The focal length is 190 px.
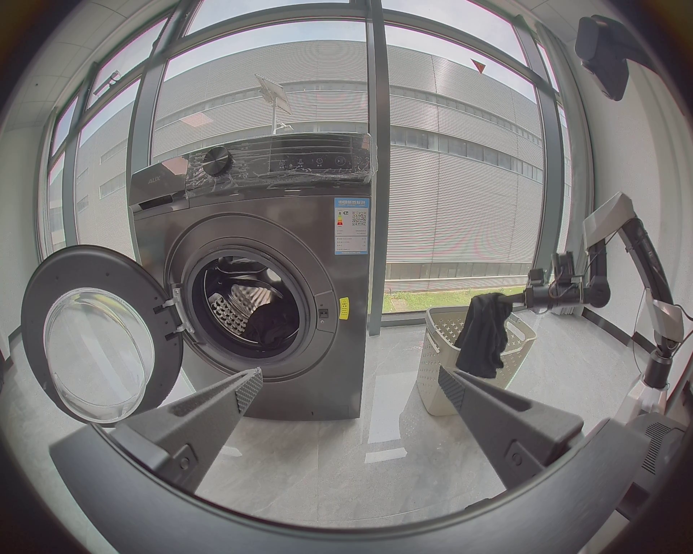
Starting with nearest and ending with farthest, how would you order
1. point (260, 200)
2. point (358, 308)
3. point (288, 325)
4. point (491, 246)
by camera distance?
point (260, 200), point (358, 308), point (288, 325), point (491, 246)

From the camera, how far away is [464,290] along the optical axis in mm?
1193

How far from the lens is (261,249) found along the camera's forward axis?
1.200 ft

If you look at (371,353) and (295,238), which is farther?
(371,353)

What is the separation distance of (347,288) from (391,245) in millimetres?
701

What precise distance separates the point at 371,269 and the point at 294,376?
637 millimetres

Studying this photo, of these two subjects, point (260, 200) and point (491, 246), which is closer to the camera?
point (260, 200)

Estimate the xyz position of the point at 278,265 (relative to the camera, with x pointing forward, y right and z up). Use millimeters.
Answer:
(376, -140, 25)

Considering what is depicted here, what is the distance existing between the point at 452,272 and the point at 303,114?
1.265m

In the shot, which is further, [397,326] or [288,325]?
[397,326]

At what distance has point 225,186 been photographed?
0.300 metres

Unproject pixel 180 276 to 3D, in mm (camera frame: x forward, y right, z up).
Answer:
(368, -406, 1)

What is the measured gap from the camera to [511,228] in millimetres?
1052

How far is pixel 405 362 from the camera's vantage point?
0.863m

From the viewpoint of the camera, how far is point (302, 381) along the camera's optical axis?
483 millimetres

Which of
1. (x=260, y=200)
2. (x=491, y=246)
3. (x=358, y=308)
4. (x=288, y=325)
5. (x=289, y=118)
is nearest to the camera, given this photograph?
(x=260, y=200)

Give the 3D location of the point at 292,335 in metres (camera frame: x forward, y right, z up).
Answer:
(0.500, -0.148, -0.163)

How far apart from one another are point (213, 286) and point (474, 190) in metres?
1.372

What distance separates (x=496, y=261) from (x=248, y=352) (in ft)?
5.097

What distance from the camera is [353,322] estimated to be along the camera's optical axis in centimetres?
42.9

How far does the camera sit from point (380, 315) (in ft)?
3.410

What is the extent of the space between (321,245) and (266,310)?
322 millimetres

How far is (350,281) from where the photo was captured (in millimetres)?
394
